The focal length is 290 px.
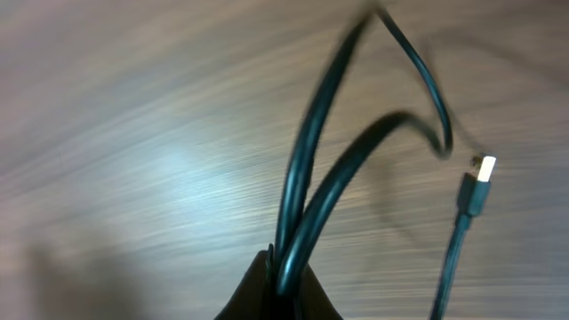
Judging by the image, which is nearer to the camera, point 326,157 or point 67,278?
point 326,157

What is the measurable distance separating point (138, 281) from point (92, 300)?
72 millimetres

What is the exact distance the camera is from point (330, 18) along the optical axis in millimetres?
251

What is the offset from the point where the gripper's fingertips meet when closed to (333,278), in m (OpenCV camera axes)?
(0.041, 0.060, 0.133)

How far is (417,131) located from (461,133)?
2.9 cm

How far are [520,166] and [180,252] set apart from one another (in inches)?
11.31

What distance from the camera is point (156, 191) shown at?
299mm

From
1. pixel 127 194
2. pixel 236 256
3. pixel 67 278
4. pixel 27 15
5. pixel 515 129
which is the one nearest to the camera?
pixel 515 129

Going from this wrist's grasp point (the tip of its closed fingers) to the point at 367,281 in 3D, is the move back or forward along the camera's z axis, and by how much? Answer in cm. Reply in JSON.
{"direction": "forward", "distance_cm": 12.4}

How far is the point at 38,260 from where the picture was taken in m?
0.355

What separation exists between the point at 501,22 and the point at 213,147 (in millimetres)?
251

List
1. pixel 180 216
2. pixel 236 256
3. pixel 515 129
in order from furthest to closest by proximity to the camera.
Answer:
pixel 180 216
pixel 236 256
pixel 515 129

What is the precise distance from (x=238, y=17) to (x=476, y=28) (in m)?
0.206

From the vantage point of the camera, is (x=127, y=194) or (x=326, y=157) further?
(x=127, y=194)

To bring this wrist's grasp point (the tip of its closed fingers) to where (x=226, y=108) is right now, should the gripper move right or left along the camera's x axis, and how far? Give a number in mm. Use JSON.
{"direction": "left", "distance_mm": 53}

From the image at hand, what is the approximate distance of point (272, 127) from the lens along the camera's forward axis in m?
0.260

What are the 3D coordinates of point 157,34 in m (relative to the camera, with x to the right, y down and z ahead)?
(-0.139, -0.141, 0.322)

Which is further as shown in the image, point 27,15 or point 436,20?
point 27,15

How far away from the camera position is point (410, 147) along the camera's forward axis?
8.54 inches

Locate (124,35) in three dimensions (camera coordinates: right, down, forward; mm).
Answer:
(-187, -148, 341)

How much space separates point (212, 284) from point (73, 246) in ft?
0.639

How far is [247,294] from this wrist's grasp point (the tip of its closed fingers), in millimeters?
32

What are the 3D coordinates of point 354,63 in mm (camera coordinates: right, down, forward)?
(60, -79, 239)

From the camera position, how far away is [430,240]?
8.11 inches

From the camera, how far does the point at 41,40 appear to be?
402 mm

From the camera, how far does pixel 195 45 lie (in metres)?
0.301

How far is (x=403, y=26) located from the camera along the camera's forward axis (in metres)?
0.228
